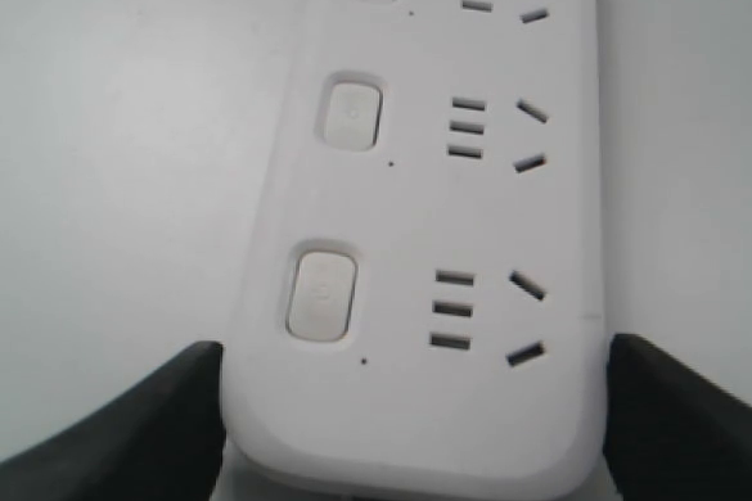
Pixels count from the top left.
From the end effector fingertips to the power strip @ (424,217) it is 37 millimeters.
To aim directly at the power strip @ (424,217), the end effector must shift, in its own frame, up.
